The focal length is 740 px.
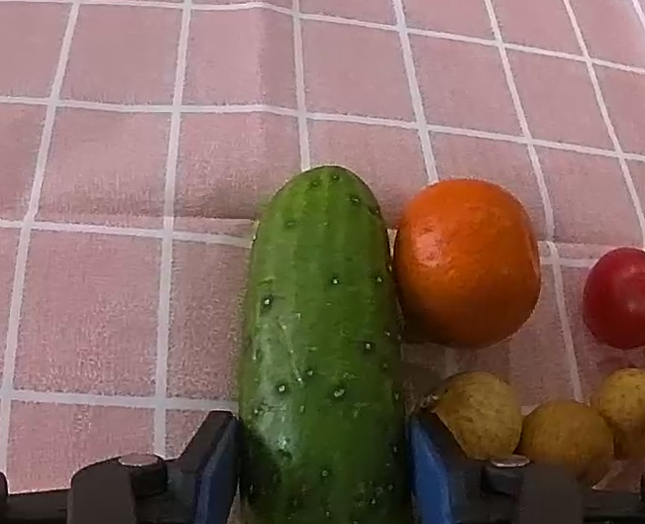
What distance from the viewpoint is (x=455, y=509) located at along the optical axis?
0.103 metres

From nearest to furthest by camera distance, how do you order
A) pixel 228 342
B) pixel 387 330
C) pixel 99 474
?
1. pixel 99 474
2. pixel 387 330
3. pixel 228 342

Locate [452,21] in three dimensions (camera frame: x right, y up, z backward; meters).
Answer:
(0.049, 0.090, -0.265)

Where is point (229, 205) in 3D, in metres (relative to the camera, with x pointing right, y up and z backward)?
(-0.026, 0.016, -0.207)

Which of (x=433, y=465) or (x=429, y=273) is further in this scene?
(x=429, y=273)

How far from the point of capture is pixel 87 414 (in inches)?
6.76

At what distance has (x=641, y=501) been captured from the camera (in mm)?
95

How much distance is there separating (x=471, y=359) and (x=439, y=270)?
1.50 inches

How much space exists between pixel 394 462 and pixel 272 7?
16.6 centimetres

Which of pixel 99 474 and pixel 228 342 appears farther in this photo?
pixel 228 342

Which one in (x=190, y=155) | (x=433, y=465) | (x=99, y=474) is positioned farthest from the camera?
(x=190, y=155)

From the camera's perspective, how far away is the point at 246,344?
0.551 feet

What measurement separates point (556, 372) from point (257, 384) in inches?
3.68

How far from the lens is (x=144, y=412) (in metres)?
0.175

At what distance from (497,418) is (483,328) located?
0.023 metres

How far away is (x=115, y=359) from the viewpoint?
7.08 inches

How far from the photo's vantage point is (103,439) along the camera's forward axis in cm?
17.0

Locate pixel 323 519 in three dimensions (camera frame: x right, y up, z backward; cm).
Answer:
(0.0, -5.1, -14.0)

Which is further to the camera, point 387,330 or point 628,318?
point 628,318

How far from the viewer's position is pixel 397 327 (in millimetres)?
171

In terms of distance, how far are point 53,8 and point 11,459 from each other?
0.150 metres

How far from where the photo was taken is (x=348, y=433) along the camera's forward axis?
0.488 ft

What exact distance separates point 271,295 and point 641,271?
10.9 cm
